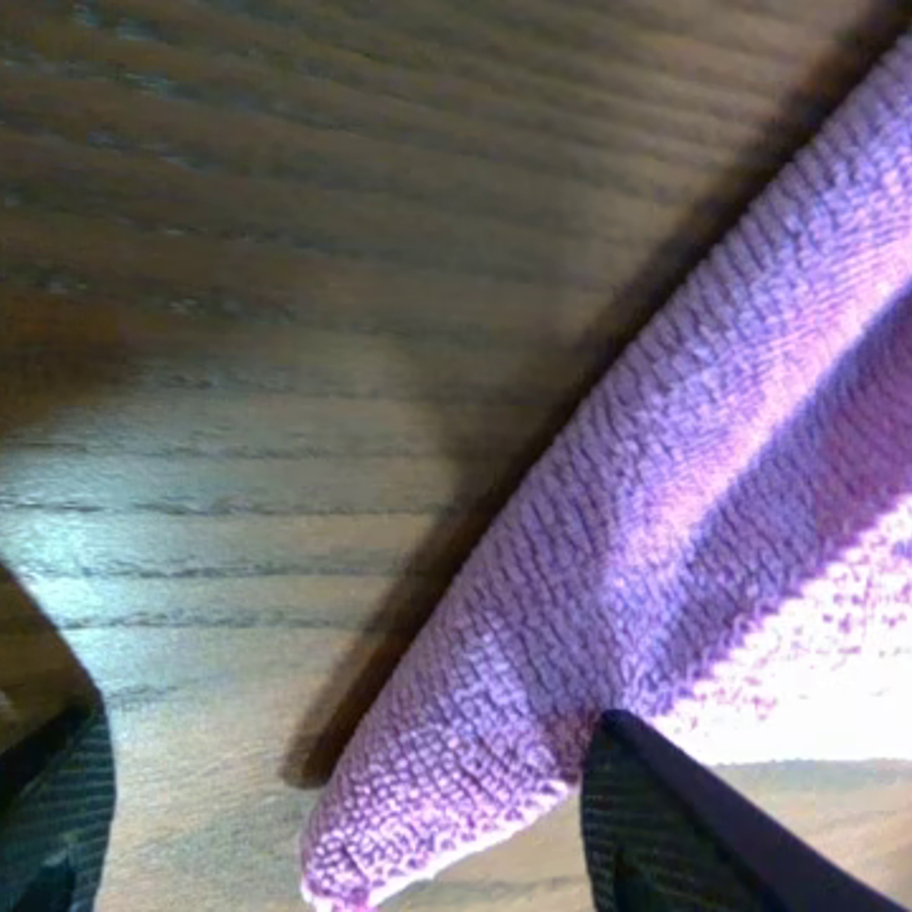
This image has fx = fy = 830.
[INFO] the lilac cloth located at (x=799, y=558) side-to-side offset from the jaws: right: 6.3 cm
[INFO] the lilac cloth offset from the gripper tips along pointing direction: 2.2 cm
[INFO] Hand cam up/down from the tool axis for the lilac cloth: up
